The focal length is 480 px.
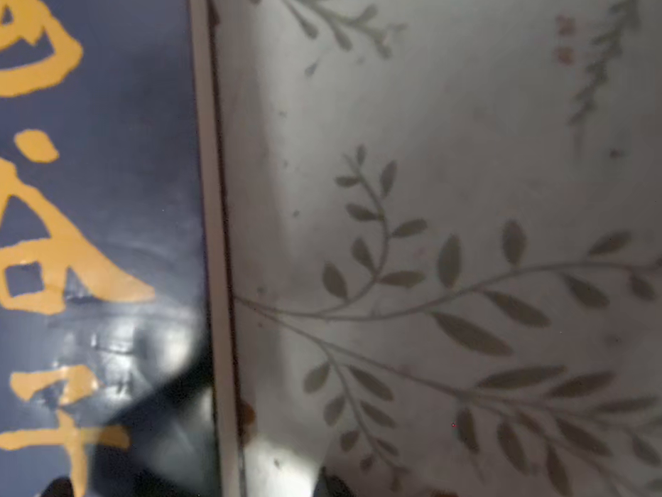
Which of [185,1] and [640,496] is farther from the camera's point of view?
[640,496]

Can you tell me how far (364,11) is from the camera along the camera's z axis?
0.082m

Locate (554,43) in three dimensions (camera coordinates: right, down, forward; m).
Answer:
(0.031, -0.029, 0.082)

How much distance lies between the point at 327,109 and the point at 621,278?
5.2cm

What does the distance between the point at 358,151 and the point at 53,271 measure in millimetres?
62

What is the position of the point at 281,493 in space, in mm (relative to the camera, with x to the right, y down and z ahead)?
(-11, 49, 105)

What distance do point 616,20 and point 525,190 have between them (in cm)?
2.5

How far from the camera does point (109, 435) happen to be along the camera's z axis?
0.311 ft

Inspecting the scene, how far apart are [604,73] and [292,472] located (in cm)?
8.5

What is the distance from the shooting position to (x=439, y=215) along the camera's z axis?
0.291 ft

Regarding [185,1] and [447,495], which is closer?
[185,1]

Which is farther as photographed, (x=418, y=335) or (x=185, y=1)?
(x=418, y=335)

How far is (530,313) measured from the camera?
92 millimetres

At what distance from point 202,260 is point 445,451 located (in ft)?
0.185

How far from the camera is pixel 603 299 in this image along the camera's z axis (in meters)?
0.090

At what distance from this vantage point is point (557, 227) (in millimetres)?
88

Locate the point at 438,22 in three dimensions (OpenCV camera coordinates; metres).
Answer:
(0.016, -0.033, 0.082)

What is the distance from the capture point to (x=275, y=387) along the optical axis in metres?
0.099

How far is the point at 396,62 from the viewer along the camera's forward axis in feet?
0.273

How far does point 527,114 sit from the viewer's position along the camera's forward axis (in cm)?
8.4

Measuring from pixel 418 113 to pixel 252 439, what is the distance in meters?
0.068
